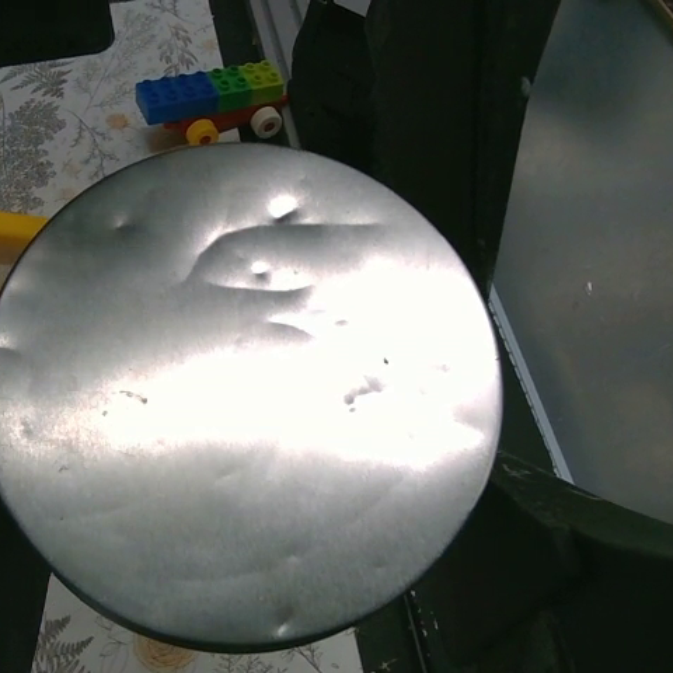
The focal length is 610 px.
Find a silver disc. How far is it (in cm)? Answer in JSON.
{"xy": [241, 368], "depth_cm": 9.3}
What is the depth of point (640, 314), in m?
0.466
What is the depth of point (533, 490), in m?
0.091
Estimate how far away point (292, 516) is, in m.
0.085
